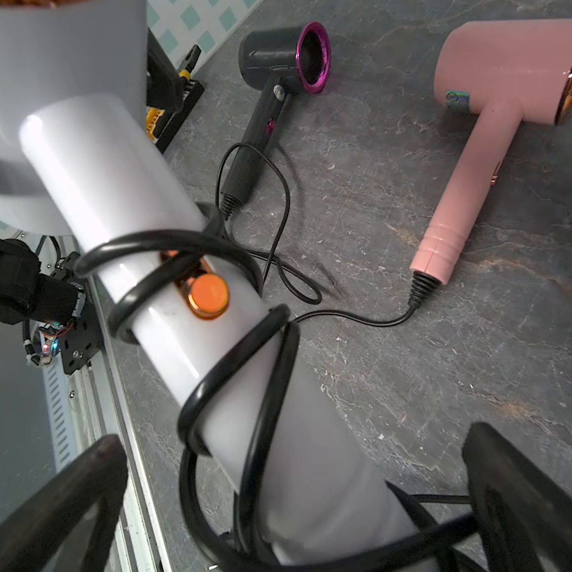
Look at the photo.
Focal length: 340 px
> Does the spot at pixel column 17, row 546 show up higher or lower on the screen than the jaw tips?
The spot at pixel column 17, row 546 is lower in the frame.
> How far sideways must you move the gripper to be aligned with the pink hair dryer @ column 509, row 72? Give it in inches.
Close to 7.4 in to the right.
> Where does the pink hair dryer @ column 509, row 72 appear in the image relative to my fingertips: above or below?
In the image, the pink hair dryer @ column 509, row 72 is above the fingertips.
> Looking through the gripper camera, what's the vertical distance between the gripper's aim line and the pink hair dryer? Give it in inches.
Target offset 3.9 in up.
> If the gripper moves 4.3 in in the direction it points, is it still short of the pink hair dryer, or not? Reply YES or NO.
YES
